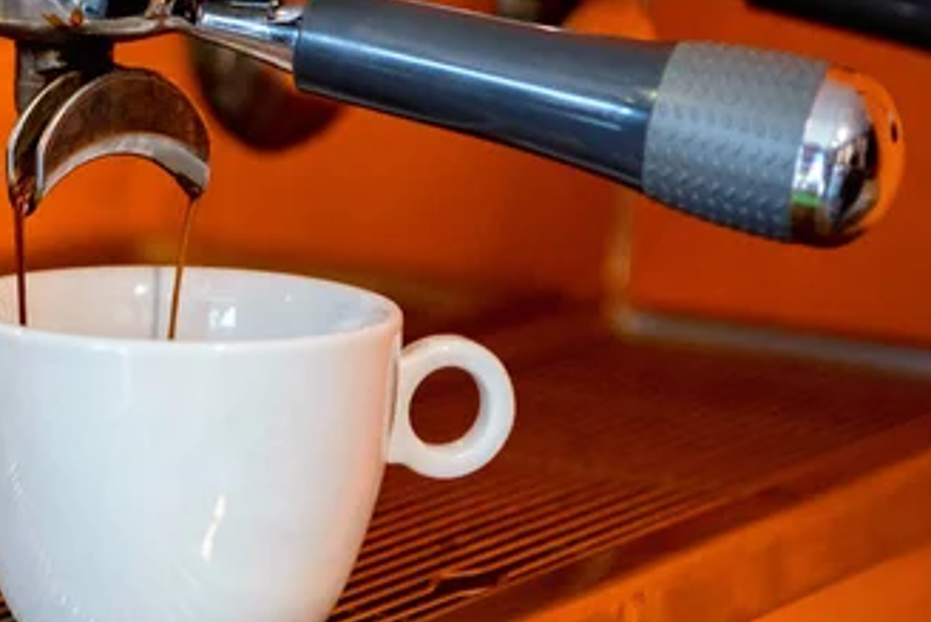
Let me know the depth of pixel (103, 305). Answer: around 705 millimeters
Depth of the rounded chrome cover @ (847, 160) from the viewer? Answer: around 605 millimeters
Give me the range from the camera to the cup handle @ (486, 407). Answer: around 694 millimeters
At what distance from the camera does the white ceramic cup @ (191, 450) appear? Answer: around 633 millimeters
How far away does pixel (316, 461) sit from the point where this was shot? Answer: around 647 millimeters
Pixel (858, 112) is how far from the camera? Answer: around 607 millimeters
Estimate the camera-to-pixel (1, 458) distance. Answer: around 645 millimeters
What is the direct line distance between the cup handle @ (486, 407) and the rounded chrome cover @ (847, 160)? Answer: around 119 millimeters
